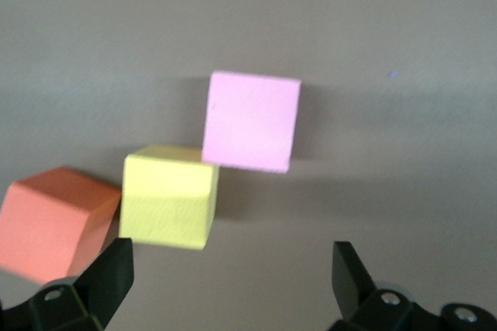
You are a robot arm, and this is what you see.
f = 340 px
Operator: If you swept your gaze across the photo from one side edge to the other, which edge, left or right, should you start from to reach the yellow block at (169, 198) as early as possible?
1: left
2: right
Robot: 1
Operator: Measuring in pixels up from the bottom edge of the photo, is the yellow block at (169, 198) at a greater height than the pink block at (250, 108)?
1: yes
2: no
Robot: 2
Operator: To carry the orange block at (55, 214) over to the pink block at (250, 108), should the arm head toward the left side of the frame?
1: yes
2: no
Robot: 2
Operator: Reading the picture downward from its upper edge, which comes last, the pink block at (250, 108) or the orange block at (55, 214)?
1: the pink block
2: the orange block
Robot: 2
Operator: Suppose a check flags an error unless the yellow block at (169, 198) sits left of the gripper from the camera's view. Would the check pass?
1: yes
2: no
Robot: 1
Operator: If a tape measure were stretched from the pink block at (250, 108) to the orange block at (55, 214), which way would it unroll in the image, right or left?
1: left
2: right
Robot: 1
